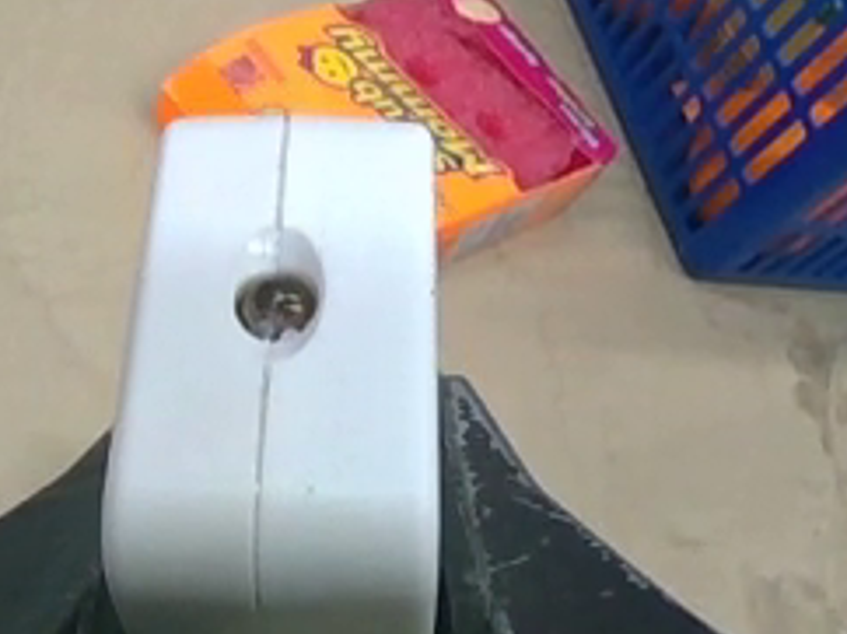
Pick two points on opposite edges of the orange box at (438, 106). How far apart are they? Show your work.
Real size: about 14.5 cm
Edges: (260, 24), (590, 177)
Size in the image = sqrt((590 - 260)^2 + (177 - 24)^2) = 364 px
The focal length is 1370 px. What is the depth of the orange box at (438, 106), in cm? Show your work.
Depth = focal length * real size / size in the image = 1370 * 14.5 / 364 = 54.6 cm
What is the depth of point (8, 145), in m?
0.46
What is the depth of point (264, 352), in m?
0.08
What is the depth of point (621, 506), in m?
0.51
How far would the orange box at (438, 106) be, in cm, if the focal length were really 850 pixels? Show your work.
Depth = focal length * real size / size in the image = 850 * 14.5 / 364 = 33.9 cm
